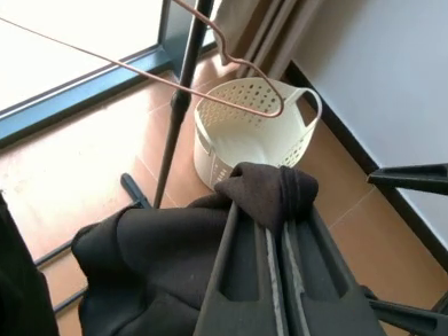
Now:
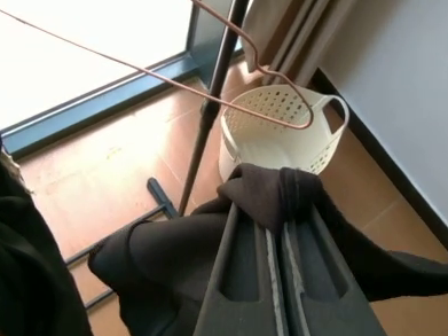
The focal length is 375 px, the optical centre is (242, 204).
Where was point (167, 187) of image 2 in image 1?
[142, 182]
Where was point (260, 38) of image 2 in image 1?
[233, 31]
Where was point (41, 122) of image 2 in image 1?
[9, 117]
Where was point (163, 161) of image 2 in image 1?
[137, 156]
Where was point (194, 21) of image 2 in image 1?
[165, 13]
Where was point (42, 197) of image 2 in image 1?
[12, 196]
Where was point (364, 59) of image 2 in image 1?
[337, 52]
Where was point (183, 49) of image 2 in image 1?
[156, 42]
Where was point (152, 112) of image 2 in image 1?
[125, 107]
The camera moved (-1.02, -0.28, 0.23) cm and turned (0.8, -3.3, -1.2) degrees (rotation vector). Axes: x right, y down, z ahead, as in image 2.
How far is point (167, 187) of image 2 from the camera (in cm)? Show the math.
In image 1: (142, 182)
Lens distortion: small
Corrected for the turn = (142, 182) rotated by (-0.8, 3.3, 1.2) degrees = (165, 186)
Shift in x = 165 - 167 = -2 px, too small to triangulate
Depth ~ 148.0 cm
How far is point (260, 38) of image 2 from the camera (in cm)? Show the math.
In image 1: (233, 31)
Lens distortion: small
Corrected for the turn = (233, 31) rotated by (-0.8, 3.3, 1.2) degrees = (258, 37)
Shift in x = 258 - 260 = -2 px, too small to triangulate
Depth ~ 151.0 cm
